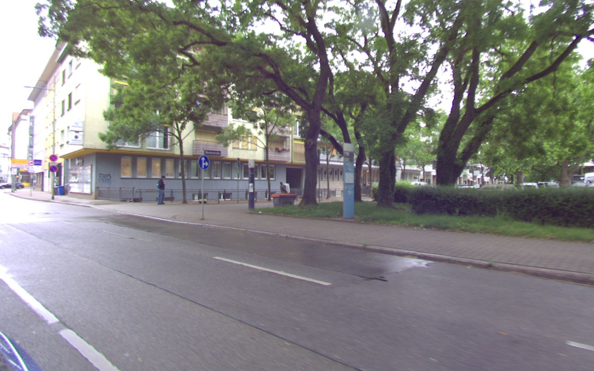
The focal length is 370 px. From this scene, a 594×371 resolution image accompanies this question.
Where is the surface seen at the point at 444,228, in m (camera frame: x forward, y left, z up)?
(10.93, -4.38, -1.24)

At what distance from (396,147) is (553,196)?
531 centimetres

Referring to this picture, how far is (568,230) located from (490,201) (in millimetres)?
2903

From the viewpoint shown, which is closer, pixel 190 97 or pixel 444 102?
pixel 190 97

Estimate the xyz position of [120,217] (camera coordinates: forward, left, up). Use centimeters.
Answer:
(1741, 799, -138)

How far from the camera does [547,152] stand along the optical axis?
59.7 feet

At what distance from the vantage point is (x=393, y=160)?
17457 mm

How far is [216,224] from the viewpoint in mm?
13887

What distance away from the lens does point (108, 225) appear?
13743 mm

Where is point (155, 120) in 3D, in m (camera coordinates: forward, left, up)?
(22.82, 8.51, 3.85)

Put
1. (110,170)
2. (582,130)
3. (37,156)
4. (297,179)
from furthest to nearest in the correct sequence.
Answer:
(37,156) > (297,179) > (110,170) > (582,130)

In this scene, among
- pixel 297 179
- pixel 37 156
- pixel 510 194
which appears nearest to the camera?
pixel 510 194

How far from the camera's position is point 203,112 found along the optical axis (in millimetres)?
23399

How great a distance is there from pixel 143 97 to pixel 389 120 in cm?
1243

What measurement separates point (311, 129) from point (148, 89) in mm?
9144

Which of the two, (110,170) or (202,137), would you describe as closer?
(110,170)

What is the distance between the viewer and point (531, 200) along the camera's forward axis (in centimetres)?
1189

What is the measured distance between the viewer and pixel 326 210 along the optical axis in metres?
15.7

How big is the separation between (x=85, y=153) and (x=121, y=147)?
9.25 feet

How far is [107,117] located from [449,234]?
75.4 feet

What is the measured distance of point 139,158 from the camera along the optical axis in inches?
1286

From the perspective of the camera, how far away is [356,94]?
65.5 feet

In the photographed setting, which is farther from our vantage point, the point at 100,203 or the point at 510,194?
the point at 100,203
